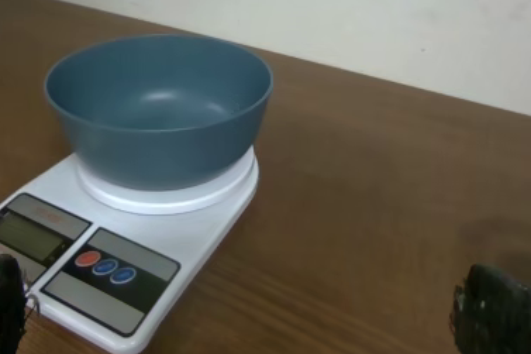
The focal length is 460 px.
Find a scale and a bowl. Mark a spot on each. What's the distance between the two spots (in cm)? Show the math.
Scale: pixel (111, 244), depth ~ 30.4 cm
Bowl: pixel (158, 96), depth ~ 42.4 cm
Gap in the image plane ~ 10.4 cm
Depth gap = 42.4 - 30.4 = 12.0 cm
Total distance = sqrt(gap in the image plane**2 + depth gap**2) = sqrt(10.4**2 + 12.0**2) = 15.9 cm
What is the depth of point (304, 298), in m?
0.303
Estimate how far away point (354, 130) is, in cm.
50.0
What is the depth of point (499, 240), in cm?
36.4
